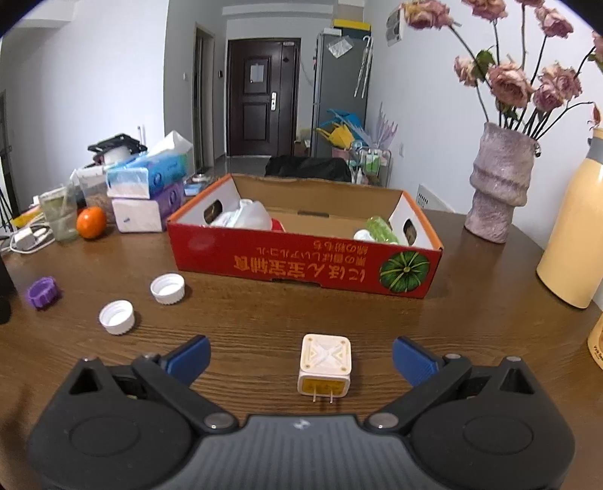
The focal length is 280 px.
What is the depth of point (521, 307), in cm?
32.5
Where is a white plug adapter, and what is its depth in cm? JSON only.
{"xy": [325, 363], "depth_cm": 20.9}
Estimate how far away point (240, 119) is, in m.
4.148
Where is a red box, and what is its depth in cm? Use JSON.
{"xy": [305, 259], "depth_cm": 31.9}
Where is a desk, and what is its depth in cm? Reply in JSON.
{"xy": [470, 301], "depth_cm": 33.2}
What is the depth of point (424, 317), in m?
0.304
